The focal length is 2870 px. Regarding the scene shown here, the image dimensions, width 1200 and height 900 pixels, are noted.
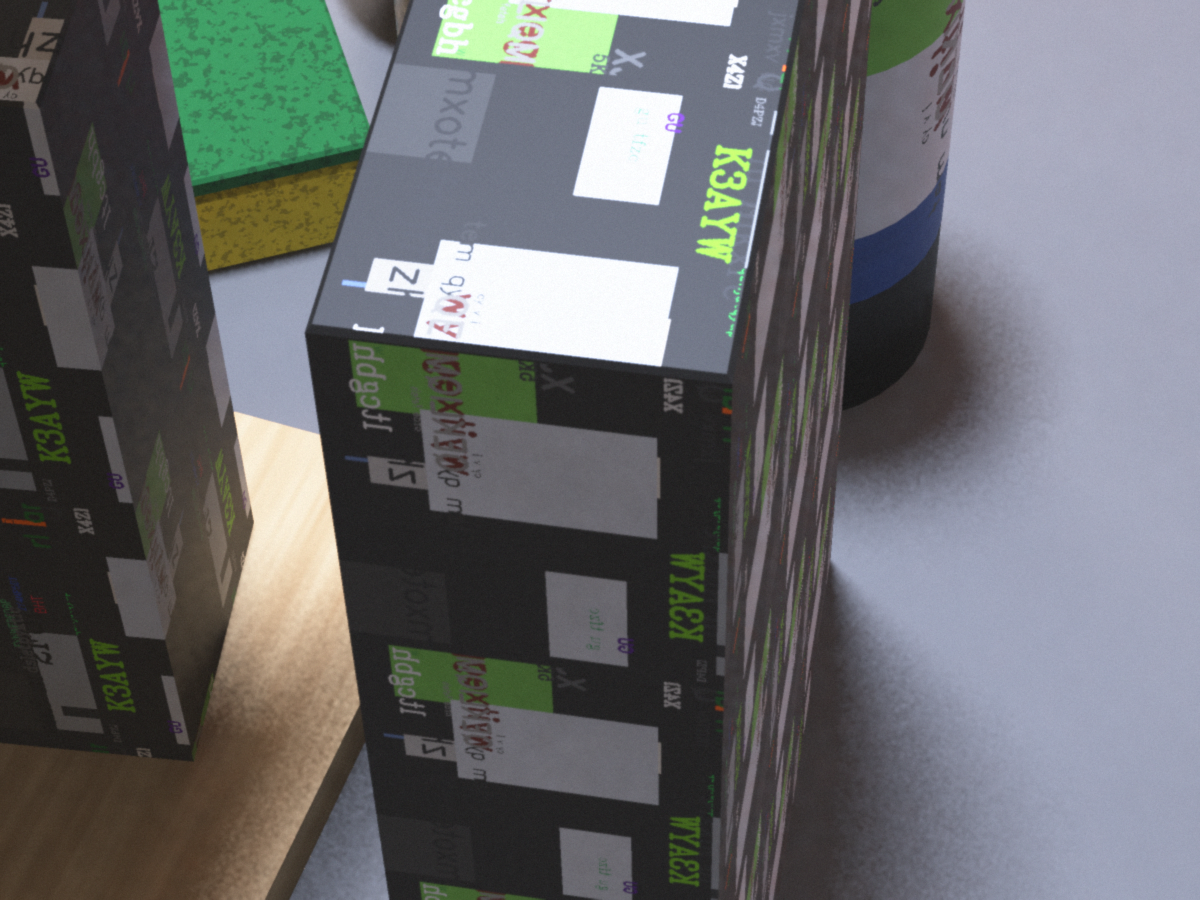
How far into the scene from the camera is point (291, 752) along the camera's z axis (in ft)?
2.091

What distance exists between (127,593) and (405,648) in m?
0.217

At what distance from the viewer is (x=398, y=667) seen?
0.386 meters

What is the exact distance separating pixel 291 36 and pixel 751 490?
403mm

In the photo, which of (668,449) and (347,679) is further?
(347,679)

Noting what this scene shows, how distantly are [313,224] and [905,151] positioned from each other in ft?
0.562

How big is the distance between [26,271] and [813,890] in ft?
0.754

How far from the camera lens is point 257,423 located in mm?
697

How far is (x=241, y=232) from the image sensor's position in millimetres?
740

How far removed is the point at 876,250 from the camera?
0.674m

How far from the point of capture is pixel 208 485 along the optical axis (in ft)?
2.055

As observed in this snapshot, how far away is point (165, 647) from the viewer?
0.601m

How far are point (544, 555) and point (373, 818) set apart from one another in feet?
0.969

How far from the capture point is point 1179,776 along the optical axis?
0.647 metres

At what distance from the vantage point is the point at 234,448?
0.649m

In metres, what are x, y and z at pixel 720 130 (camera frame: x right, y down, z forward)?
(0.015, -0.039, 0.353)

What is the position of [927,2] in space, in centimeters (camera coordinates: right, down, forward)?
(7.1, -9.7, 62.0)

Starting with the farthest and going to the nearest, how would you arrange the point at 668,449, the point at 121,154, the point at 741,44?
1. the point at 121,154
2. the point at 741,44
3. the point at 668,449

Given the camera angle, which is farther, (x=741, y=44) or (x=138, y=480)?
(x=138, y=480)

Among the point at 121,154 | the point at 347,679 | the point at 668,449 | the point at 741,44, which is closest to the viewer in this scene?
the point at 668,449

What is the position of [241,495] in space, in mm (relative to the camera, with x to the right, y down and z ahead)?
(-83, 10, 660)

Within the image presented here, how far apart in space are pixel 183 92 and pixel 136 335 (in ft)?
0.661

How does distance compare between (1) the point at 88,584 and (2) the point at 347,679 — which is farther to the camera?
(2) the point at 347,679
